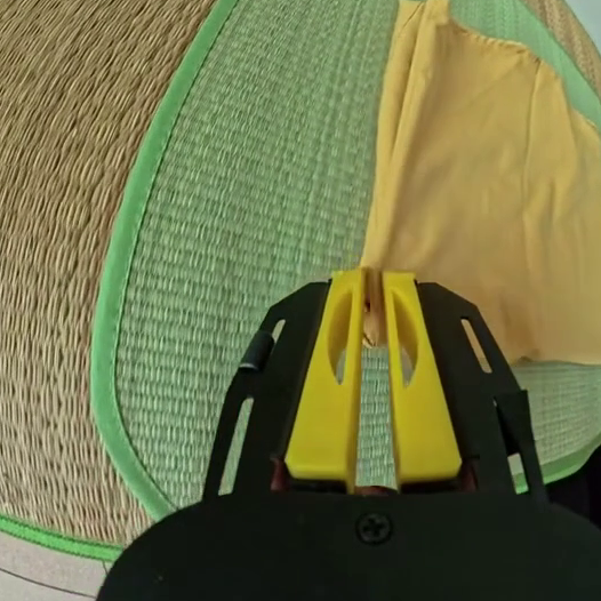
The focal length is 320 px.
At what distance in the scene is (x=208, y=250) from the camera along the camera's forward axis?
164mm

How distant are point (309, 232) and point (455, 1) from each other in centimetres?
32.2

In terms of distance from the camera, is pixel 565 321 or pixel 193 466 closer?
pixel 193 466

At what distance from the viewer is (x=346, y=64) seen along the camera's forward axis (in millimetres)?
190

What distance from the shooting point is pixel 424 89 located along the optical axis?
0.19 meters

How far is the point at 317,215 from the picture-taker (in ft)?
0.61

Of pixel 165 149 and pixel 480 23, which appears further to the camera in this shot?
pixel 480 23

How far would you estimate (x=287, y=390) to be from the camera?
0.267 ft

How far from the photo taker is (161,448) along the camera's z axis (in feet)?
0.49

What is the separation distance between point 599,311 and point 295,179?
16.93 inches

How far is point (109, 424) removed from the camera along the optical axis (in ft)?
0.47

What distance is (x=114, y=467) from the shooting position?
143 mm

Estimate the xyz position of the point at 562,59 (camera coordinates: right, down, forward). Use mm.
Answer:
(413, -410, 320)

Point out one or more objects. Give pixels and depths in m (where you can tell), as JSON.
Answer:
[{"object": "green woven mat", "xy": [267, 115], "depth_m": 0.173}, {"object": "yellow short sleeve", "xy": [496, 207]}]

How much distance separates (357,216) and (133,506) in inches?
8.43

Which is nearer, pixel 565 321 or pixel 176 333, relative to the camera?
pixel 176 333

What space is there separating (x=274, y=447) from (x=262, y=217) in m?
0.13

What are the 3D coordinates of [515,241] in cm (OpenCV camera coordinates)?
(19.1, -5.3, 24.3)
